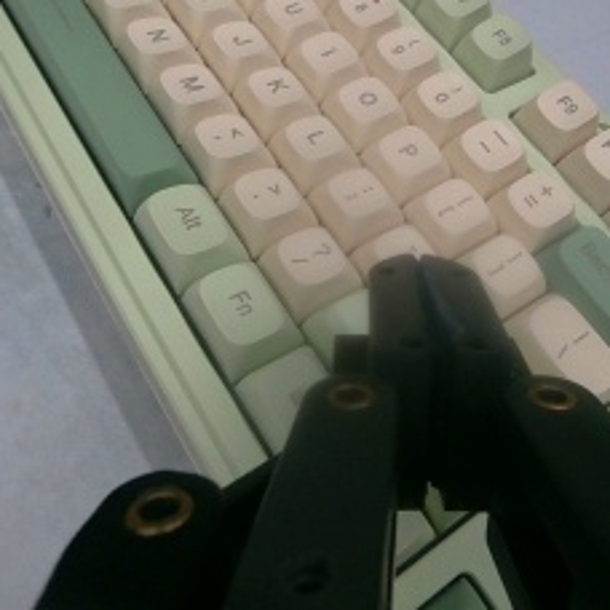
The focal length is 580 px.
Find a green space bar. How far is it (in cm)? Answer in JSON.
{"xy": [129, 143], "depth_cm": 13.4}
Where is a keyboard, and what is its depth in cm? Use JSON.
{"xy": [290, 124], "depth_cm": 14.4}
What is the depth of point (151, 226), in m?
0.13
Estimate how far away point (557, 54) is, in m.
0.23
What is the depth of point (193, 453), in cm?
11.7
